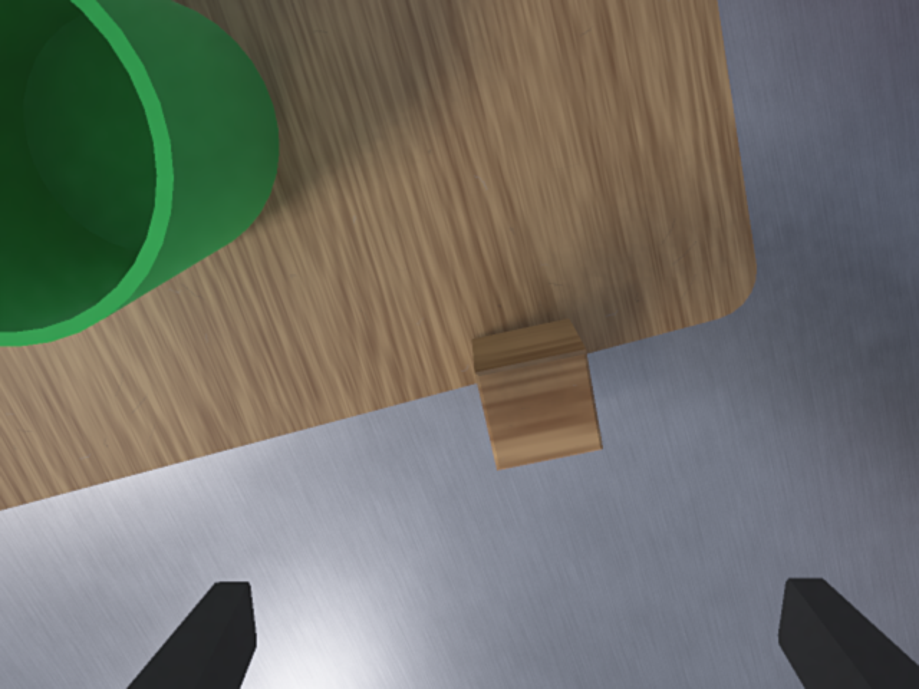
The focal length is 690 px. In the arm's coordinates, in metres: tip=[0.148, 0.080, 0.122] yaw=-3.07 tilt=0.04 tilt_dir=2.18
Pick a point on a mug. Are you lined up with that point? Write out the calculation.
Mug: at (106, 155)
Going straight down, the gripper lands at: (495, 447)
Gap right in the image ≈ -0.110 m
Gap up in the image ≈ 0.082 m
Image right, in the arm's axes = (cos(yaw), sin(yaw)) = (cos(-3.07), sin(-3.07)) = (-0.997, -0.072)
Image up, in the arm's axes = (-sin(yaw), cos(yaw)) = (0.072, -0.997)
Move = gap right × image right + gap up × image up = -0.110 × (-0.997, -0.072) + 0.082 × (0.072, -0.997) = (0.116, -0.074) m
Target = tip + move = (0.148, 0.080) + (0.116, -0.074) = (0.264, 0.006) m
Distance to move = √(0.116² + (-0.074)²) = 0.138 m
Lined up (within 0.02 m)? 0.138 ≥ 0.02, so no
